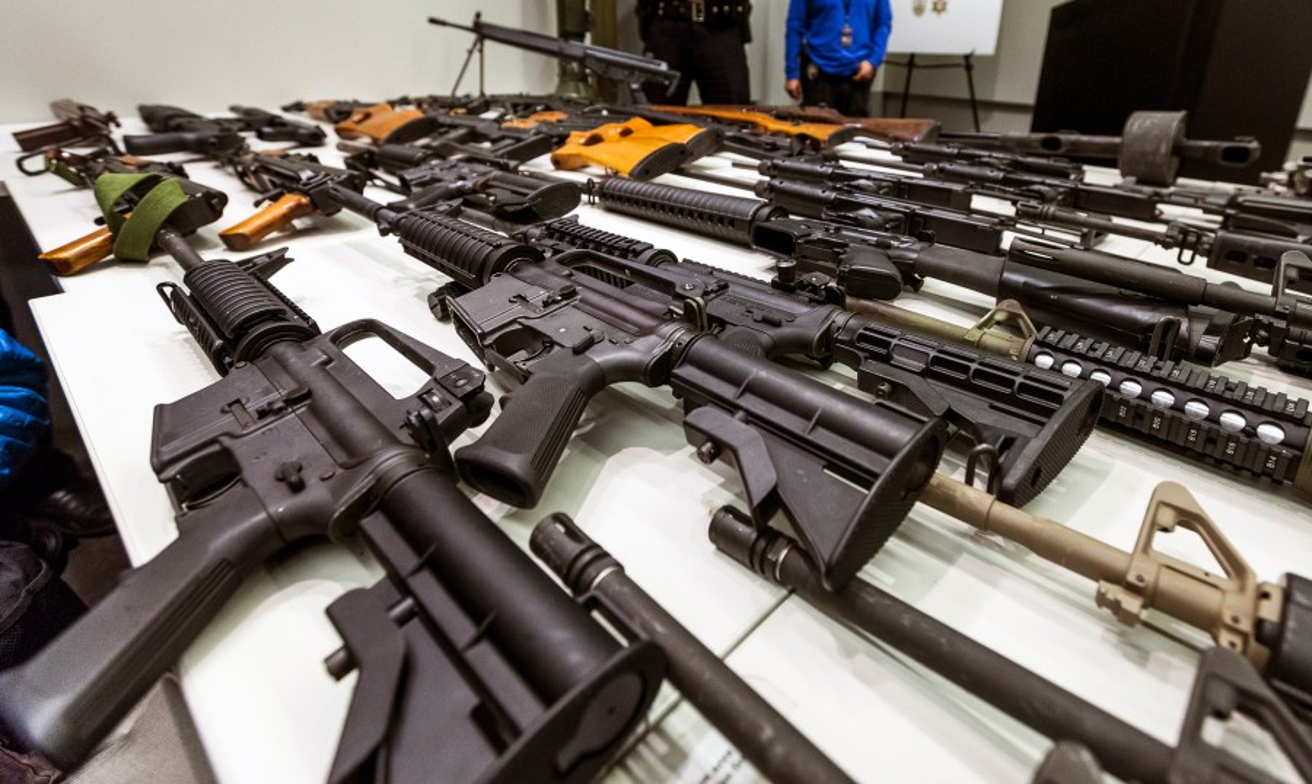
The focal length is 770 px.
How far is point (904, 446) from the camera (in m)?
0.438
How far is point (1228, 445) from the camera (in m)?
0.527
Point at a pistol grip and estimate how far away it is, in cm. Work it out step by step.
Position in the image: (531, 432)
Opposite edges: (483, 491), (589, 359)
Size in pixels = sqrt((589 - 483)^2 + (491 - 359)^2) = 169 px
Real size: about 11.7 cm
Depth = focal length * real size / size in pixels = 770 * 11.7 / 169 = 53.3 cm
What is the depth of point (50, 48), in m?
1.782
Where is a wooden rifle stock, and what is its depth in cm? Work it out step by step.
Position in the image: (770, 124)
Opposite edges: (650, 107), (853, 137)
Size in pixels = sqrt((853 - 650)^2 + (137 - 107)^2) = 205 px
Real size: about 40.4 cm
Depth = focal length * real size / size in pixels = 770 * 40.4 / 205 = 151.7 cm
